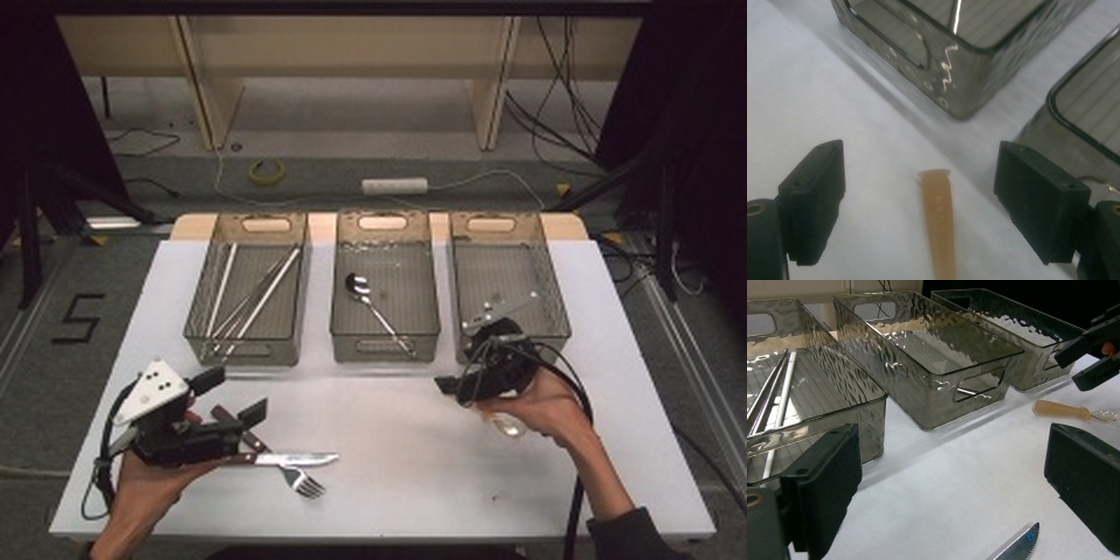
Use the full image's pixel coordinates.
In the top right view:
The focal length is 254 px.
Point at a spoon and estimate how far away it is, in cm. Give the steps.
Pixel: (938, 220)
Endpoints: (926, 226), (953, 223)
Size in pixels = √((953 − 926)² + (226 − 223)²) = 27 px
Actual size ≈ 1.7 cm
Depth = focal length × actual size / size in pixels = 254 × 1.7 / 27 = 16.0 cm
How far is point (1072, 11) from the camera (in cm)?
17.5
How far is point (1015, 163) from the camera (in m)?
0.086
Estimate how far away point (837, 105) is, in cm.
19.8
